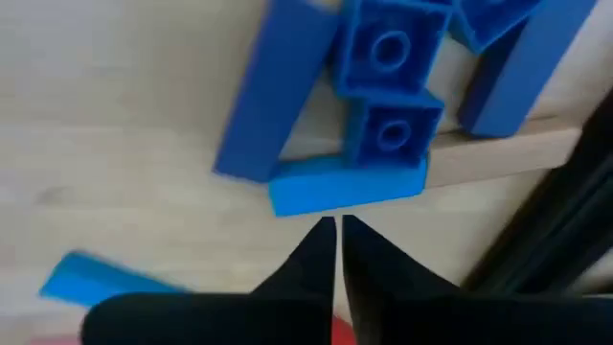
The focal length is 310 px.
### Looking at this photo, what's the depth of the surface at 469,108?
Approximately 0.140 m.

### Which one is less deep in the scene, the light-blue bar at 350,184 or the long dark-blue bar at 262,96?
The long dark-blue bar is closer to the camera.

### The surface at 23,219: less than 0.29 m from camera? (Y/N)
Y.

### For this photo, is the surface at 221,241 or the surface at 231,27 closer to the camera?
The surface at 231,27 is in front.

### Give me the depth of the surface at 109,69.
0.116 m or so.

